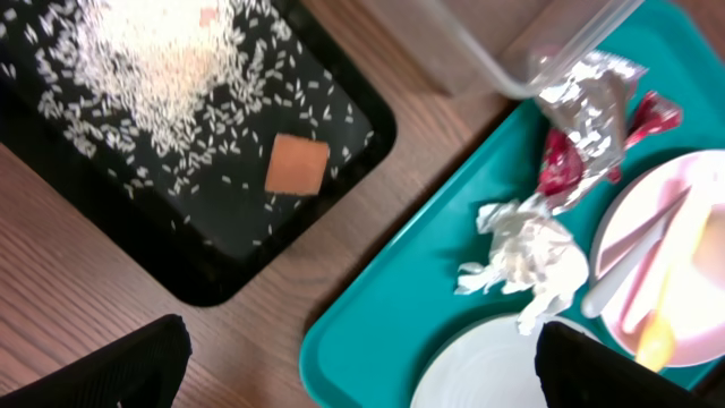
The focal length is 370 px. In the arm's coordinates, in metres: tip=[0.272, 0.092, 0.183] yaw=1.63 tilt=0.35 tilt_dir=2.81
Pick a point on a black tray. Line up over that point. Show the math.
Black tray: pixel (202, 256)
Spot straight below the gripper: (328, 215)
Offset right in the image ~ -0.094 m
Offset up in the image ~ -0.030 m
Image right, in the arm's axes = (cos(yaw), sin(yaw)) = (cos(1.63), sin(1.63)) = (-0.059, 0.998)
Image up, in the arm's axes = (-sin(yaw), cos(yaw)) = (-0.998, -0.059)
Move = offset right * image right + offset up * image up = -0.094 * (-0.059, 0.998) + (-0.030) * (-0.998, -0.059) = (0.035, -0.092) m
Goal = tip + move = (0.272, 0.092) + (0.035, -0.092) = (0.307, 0.000) m
Length of the move = sqrt(0.035**2 + (-0.092)**2) = 0.098 m
Lined up before the move (within 0.02 m)? 0.098 >= 0.02, so no
